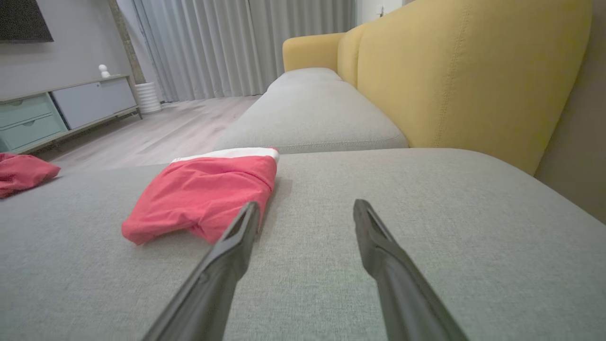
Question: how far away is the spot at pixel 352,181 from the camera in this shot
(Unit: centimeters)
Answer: Around 32.7cm.

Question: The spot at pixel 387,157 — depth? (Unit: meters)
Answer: Roughly 0.404m from the viewpoint.

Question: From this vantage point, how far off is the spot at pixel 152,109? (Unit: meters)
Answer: The camera is 3.031m from the spot at pixel 152,109.

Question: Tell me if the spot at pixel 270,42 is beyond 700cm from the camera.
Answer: No.

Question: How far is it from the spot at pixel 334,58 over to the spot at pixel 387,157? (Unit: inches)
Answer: About 100.0in.

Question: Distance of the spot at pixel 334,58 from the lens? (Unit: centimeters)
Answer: About 253.1cm from the camera.

